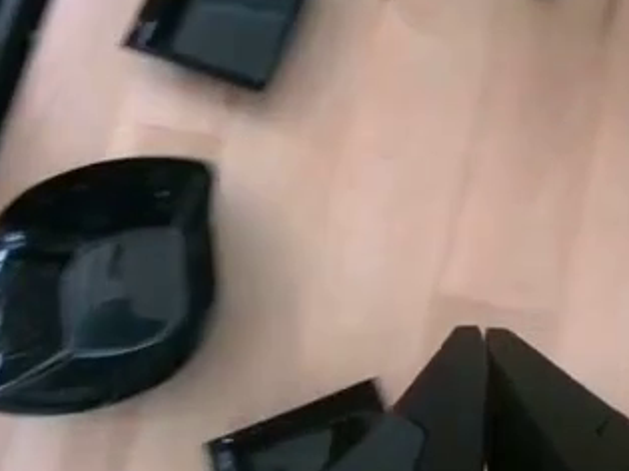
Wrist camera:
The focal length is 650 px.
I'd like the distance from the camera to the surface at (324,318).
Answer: 23.6 centimeters
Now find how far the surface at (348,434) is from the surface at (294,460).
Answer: 2.0 centimeters
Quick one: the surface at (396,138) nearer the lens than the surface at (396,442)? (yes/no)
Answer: no
